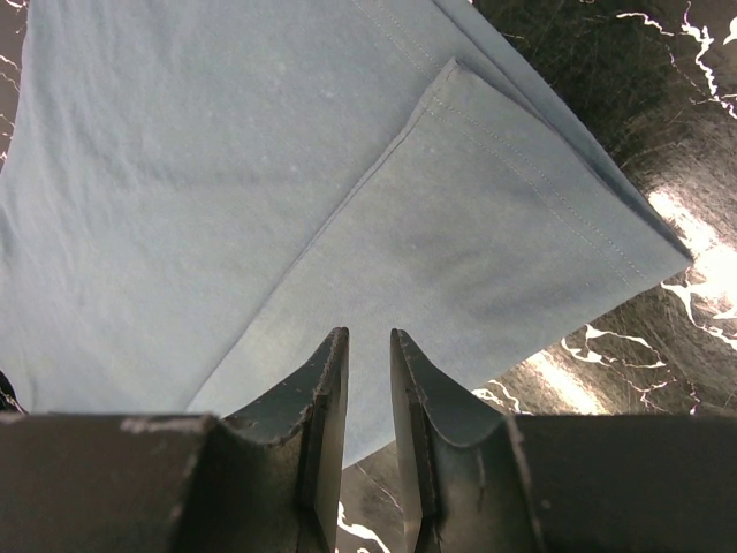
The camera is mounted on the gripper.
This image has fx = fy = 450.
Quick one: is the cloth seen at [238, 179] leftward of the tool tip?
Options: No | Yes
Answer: Yes
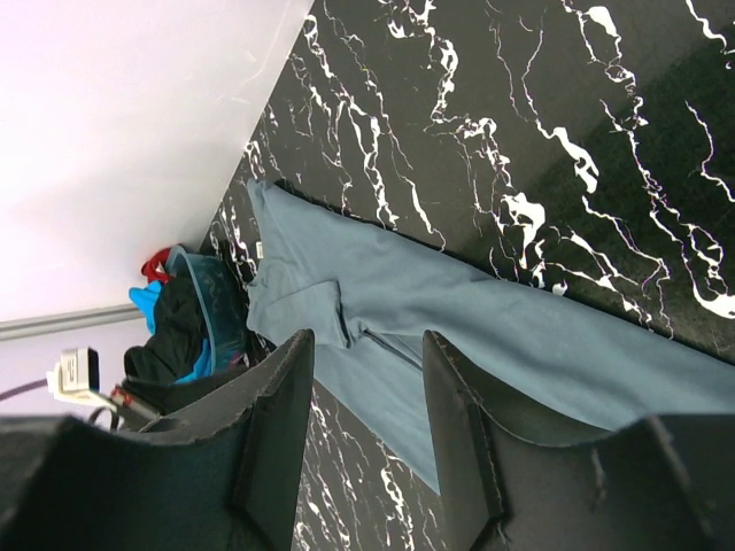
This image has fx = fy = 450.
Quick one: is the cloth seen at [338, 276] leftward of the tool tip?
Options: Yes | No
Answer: Yes
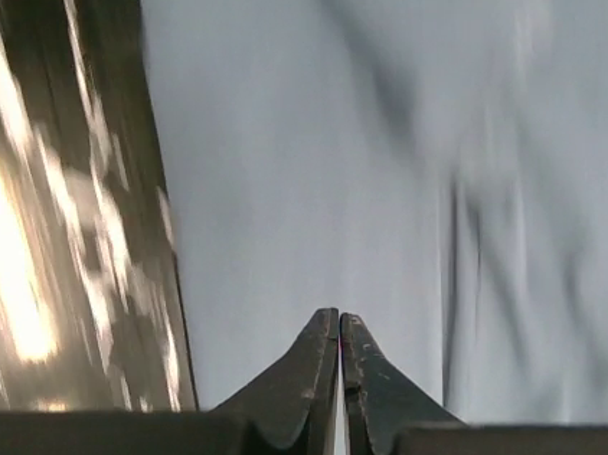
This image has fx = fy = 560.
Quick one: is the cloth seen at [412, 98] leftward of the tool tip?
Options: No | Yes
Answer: No
